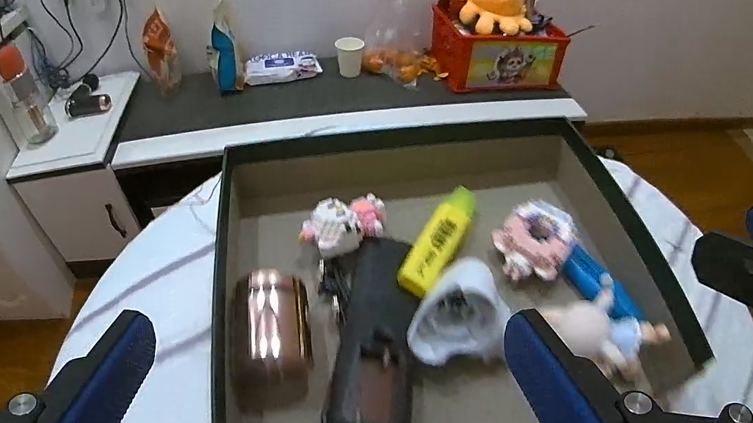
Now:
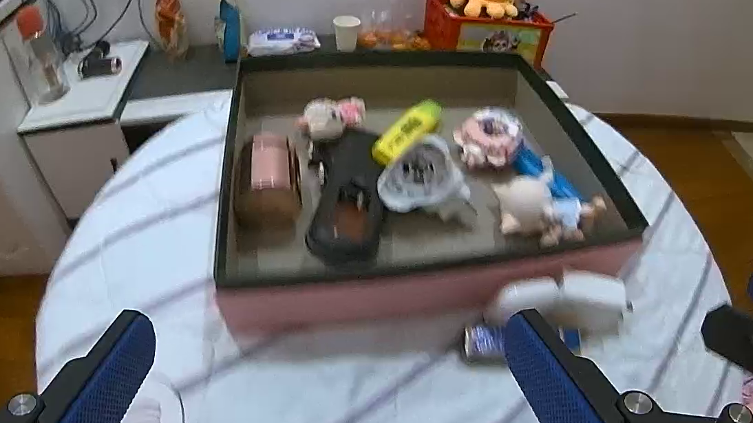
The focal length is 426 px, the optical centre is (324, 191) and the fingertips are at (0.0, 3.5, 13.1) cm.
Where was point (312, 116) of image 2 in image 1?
[320, 230]
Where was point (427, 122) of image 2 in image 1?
[462, 224]
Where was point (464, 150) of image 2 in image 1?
[507, 259]
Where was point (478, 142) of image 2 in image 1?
[523, 250]
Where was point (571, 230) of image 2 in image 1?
[629, 361]
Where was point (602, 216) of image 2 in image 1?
[666, 349]
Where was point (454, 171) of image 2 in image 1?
[500, 309]
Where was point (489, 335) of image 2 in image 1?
out of view
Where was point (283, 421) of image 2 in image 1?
out of view
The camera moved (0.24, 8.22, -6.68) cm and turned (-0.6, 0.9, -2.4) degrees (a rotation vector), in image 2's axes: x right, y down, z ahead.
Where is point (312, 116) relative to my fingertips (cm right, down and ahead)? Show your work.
Same point in image 1: (320, 230)
Lens distortion: small
Corrected for the turn = (320, 230) rotated by (0.6, -0.9, 2.4) degrees = (312, 225)
Disparity in y = 225 - 116 = 109 px
Pixels from centre = 225 - 191 = 34 px
Depth = (focal length * move down - pixels from centre * move ahead) / disparity = (426 * 8.22 - 34 * (-6.68)) / 109 = (3501.72 - (-227.12)) / 109 = 3728.84 / 109 = 34.2 cm
Right of the camera = (x - centre x) * depth / focal length = (312 - 324) * 34.2 / 426 = -1.0 cm
Down from the camera = (y - centre y) * depth / focal length = (116 - 191) * 34.2 / 426 = -6.0 cm
From the fingertips = (right, down, depth) - fingertips = (-1.0, -6.0, 34.2) - (0.0, 3.5, 13.1) = (-1.0, -9.5, 21.1) cm
Between the fingers? no
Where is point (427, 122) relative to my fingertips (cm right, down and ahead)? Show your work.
Same point in image 1: (462, 224)
Lens distortion: small
Corrected for the turn = (462, 224) rotated by (0.6, -0.9, 2.4) degrees = (453, 225)
Disparity in y = 225 - 122 = 103 px
Pixels from centre = 225 - 191 = 34 px
Depth = (focal length * move down - pixels from centre * move ahead) / disparity = (426 * 8.22 - 34 * (-6.68)) / 103 = (3501.72 - (-227.12)) / 103 = 3728.84 / 103 = 36.2 cm
Right of the camera: about 9.0 cm
Down from the camera: about -6.0 cm
From the fingertips = (right, down, depth) - fingertips = (9.0, -6.0, 36.2) - (0.0, 3.5, 13.1) = (9.0, -9.5, 23.1) cm
Between the fingers? no
